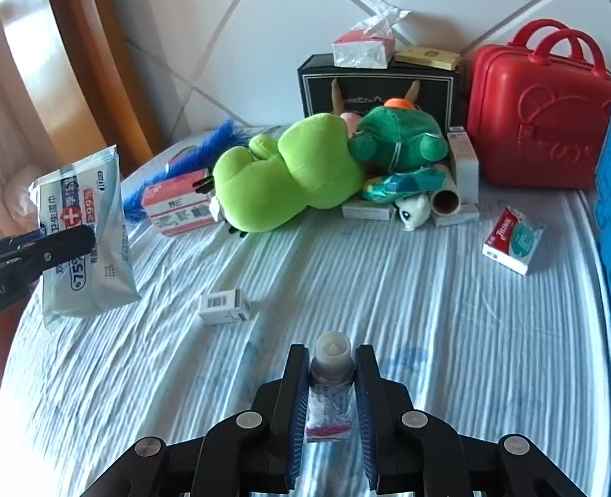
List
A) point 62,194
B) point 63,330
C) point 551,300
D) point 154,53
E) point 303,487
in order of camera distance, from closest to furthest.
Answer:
point 62,194 < point 303,487 < point 551,300 < point 63,330 < point 154,53

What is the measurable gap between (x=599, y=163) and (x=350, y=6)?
20.20 inches

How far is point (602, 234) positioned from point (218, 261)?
0.598 metres

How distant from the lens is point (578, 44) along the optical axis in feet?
1.117

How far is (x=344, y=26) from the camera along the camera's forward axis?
1.822 ft

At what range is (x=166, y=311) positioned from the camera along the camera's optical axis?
44.4 cm

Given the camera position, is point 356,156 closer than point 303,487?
No

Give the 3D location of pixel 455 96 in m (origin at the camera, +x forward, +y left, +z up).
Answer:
(0.480, -0.245, 0.259)

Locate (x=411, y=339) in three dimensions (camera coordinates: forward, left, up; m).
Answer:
(0.356, -0.119, -0.102)

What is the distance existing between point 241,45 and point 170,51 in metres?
0.206

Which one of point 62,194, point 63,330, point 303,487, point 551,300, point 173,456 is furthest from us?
point 63,330

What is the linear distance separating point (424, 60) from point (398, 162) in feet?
0.699

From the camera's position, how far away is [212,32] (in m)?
0.631

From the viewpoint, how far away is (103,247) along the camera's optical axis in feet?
0.594

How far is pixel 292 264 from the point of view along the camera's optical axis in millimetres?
462

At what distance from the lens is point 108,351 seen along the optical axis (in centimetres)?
41.1

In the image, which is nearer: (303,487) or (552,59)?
(303,487)

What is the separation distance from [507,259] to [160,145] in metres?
0.878

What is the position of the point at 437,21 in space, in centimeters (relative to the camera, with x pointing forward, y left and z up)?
(48.6, -23.5, 42.9)

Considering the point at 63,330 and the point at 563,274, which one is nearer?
the point at 563,274

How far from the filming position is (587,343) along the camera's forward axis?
11.51 inches

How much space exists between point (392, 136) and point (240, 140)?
0.241m

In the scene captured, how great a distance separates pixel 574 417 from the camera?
0.795 feet
